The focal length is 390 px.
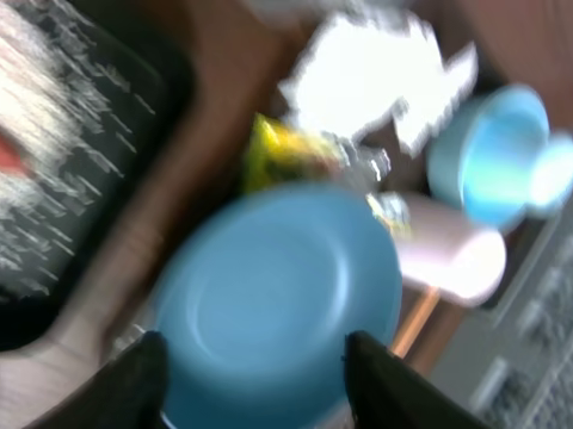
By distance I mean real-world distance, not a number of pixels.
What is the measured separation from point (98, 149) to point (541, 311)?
43.6cm

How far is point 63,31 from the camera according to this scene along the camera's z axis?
195mm

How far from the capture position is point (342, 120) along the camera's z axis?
292mm

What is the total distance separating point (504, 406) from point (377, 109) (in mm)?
320

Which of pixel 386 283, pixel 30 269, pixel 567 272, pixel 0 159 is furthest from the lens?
pixel 567 272

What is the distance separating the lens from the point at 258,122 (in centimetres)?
26.9

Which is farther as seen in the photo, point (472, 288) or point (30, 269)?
point (472, 288)

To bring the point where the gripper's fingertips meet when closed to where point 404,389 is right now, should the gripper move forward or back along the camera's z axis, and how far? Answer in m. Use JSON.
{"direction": "back", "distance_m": 0.028}

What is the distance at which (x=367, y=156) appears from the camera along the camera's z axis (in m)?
0.324

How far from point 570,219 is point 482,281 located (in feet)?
0.637

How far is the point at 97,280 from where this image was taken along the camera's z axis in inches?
9.42

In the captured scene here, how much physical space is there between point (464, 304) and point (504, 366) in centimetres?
7.3

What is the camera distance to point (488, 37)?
0.364 metres

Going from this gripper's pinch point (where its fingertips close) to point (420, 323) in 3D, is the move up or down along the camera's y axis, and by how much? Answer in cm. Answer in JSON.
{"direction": "down", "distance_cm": 8.3}

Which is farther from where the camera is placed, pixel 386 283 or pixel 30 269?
pixel 386 283

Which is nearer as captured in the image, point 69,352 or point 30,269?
point 30,269

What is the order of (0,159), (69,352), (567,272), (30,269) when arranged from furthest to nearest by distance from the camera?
(567,272) > (69,352) > (30,269) > (0,159)

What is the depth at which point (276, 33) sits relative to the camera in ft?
0.849

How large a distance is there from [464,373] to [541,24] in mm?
362

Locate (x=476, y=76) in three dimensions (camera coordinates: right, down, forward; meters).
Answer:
(0.173, -0.126, 0.368)

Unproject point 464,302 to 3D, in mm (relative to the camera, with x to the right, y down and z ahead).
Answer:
(201, 100, 457)

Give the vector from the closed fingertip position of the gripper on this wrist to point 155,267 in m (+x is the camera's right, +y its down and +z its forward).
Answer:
(-0.080, 0.002, 0.163)

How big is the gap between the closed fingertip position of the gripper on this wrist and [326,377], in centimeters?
23.5

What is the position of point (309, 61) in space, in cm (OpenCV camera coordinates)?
(1.5, -10.6, 26.9)

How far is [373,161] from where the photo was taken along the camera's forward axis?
12.65 inches

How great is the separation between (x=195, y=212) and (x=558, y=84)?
418 millimetres

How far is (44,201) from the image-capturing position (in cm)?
21.1
